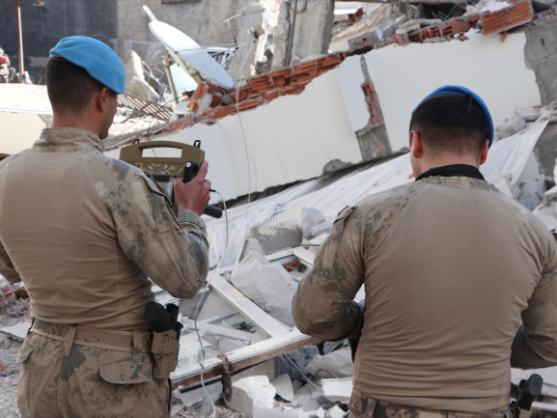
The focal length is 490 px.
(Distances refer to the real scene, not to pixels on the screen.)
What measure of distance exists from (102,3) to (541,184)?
58.7ft

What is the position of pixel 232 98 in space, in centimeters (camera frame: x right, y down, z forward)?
(-70, -167, 745)

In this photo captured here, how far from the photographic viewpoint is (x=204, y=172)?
1.52m

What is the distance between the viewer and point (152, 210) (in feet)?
4.21

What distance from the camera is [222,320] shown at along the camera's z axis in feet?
9.88

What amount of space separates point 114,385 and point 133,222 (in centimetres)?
44

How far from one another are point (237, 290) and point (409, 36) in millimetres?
4977

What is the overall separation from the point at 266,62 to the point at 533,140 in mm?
6470

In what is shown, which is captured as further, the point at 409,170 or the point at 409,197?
the point at 409,170

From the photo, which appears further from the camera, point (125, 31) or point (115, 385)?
point (125, 31)

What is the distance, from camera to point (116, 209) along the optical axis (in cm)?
125

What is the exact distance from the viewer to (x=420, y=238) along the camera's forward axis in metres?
1.11

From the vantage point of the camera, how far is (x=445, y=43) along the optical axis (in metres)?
6.39

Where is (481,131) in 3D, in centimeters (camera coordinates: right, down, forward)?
(49, -19, 120)

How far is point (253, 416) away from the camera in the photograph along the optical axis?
2.33 metres

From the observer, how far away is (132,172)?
1299 mm

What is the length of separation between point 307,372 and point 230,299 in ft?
2.08

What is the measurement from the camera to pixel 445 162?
1201 millimetres

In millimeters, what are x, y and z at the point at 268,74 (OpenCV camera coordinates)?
(-143, -1973, 7226)

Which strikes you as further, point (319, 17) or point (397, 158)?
point (319, 17)

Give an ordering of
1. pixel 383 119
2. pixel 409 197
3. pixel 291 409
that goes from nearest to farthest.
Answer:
pixel 409 197, pixel 291 409, pixel 383 119

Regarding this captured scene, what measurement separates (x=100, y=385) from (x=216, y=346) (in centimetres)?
151

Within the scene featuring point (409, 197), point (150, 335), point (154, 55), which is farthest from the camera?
point (154, 55)
